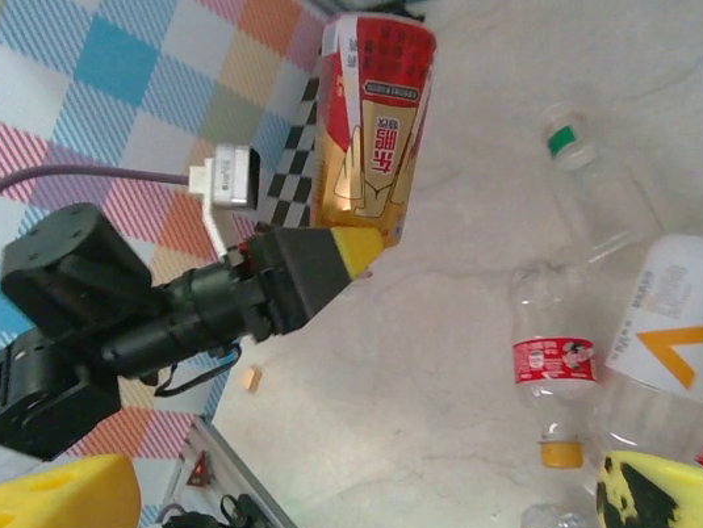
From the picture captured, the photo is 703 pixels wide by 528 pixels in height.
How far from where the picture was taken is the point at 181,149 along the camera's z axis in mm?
777

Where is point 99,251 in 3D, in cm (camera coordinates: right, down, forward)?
(-14.6, -0.7, 29.9)

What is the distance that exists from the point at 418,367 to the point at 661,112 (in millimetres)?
325

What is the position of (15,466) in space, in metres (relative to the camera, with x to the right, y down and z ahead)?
(-0.223, 0.135, 0.337)

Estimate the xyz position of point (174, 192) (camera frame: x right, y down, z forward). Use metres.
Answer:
(-0.266, -0.107, 0.784)

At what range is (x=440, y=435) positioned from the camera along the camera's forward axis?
19.74 inches

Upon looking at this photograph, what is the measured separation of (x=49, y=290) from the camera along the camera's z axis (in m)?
0.30

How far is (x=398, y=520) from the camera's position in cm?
50.9

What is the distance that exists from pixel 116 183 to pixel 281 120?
0.28 m

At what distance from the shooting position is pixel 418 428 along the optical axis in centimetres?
52.4

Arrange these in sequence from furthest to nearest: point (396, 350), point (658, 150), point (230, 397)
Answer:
point (230, 397)
point (396, 350)
point (658, 150)

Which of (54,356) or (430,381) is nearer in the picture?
(54,356)

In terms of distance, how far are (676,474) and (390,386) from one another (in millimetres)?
503

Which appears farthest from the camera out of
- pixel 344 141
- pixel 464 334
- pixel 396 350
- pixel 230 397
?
pixel 230 397

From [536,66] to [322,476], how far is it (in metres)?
0.52

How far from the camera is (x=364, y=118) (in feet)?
1.04

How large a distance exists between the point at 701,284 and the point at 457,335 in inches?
9.51

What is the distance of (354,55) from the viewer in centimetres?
30.8

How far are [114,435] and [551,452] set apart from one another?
0.69 metres

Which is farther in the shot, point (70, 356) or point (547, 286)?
point (547, 286)

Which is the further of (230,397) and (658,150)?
(230,397)

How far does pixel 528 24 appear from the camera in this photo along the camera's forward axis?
57.1cm

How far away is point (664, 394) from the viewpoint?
31.8 cm
